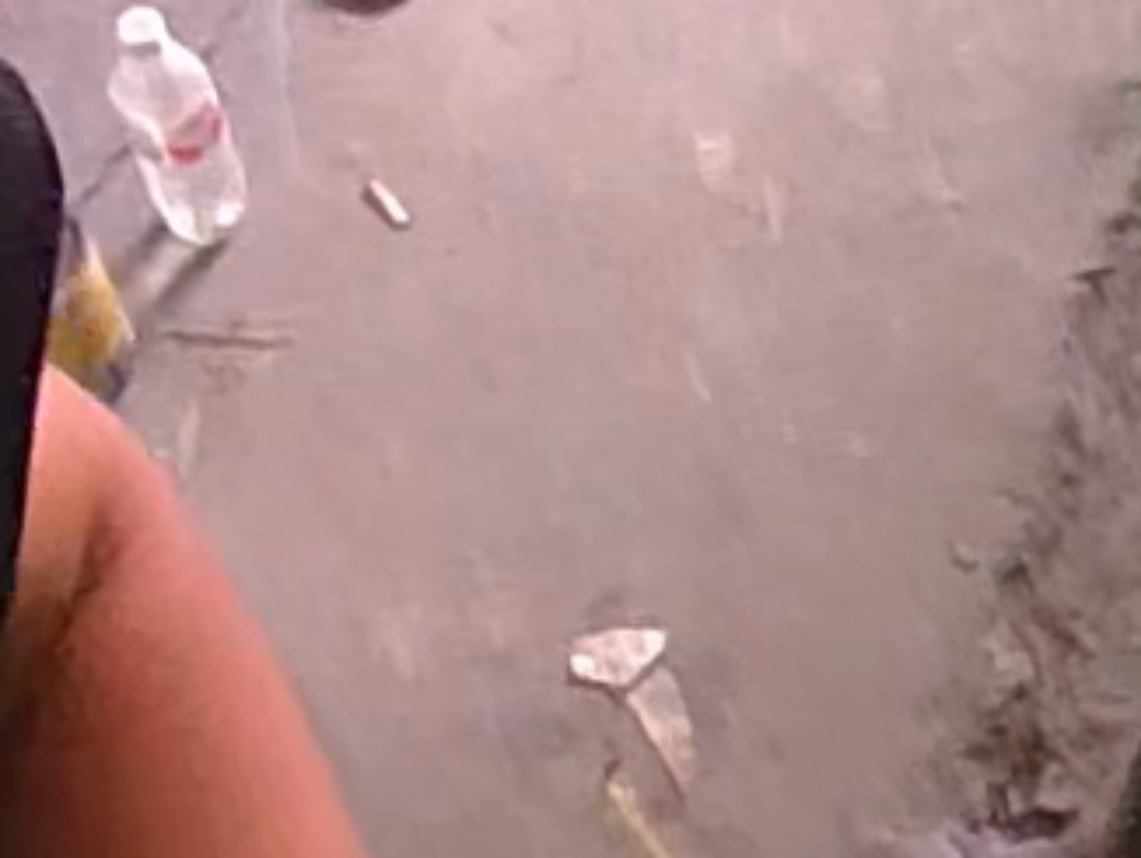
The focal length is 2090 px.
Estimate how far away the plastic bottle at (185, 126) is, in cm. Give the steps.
Edge pixels: (128, 6), (216, 243)
Actual size ≈ 19.0 cm
Apparent size = sqrt((216 - 128)^2 + (243 - 6)^2) = 253 px
Depth = focal length * actual size / apparent size = 2090 * 19.0 / 253 = 157.0 cm
